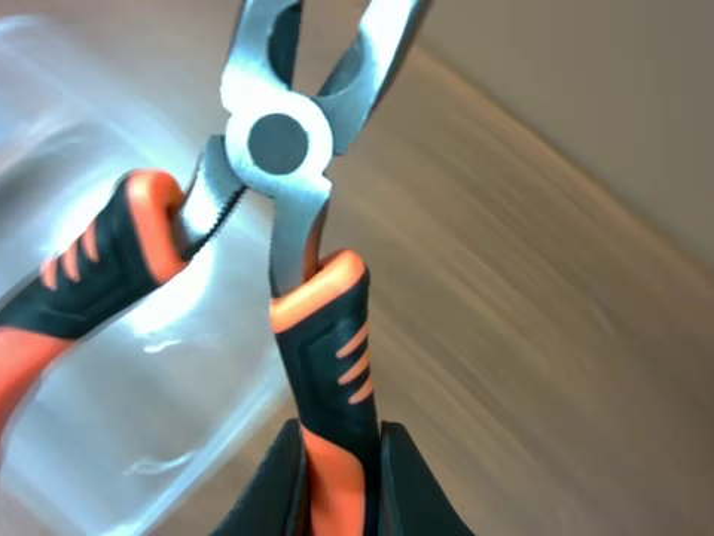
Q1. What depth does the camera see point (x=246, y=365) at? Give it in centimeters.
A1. 36.2 centimeters.

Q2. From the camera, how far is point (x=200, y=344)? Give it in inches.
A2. 14.2 inches.

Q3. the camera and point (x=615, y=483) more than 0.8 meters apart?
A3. No.

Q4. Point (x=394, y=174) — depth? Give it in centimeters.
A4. 43.4 centimeters.

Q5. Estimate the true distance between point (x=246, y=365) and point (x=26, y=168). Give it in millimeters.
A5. 246 millimeters.

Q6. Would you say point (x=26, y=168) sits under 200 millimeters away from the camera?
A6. No.

